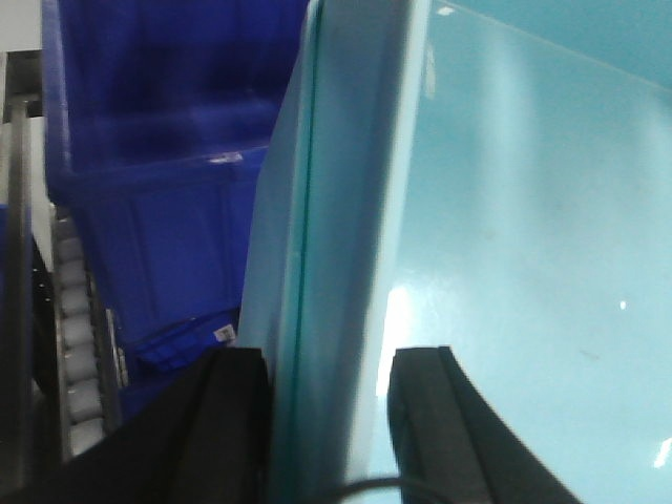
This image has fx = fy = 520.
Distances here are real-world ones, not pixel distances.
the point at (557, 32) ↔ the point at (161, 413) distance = 23.0 cm
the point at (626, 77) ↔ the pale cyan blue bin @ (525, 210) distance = 9.5 cm
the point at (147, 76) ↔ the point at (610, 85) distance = 58.5 cm
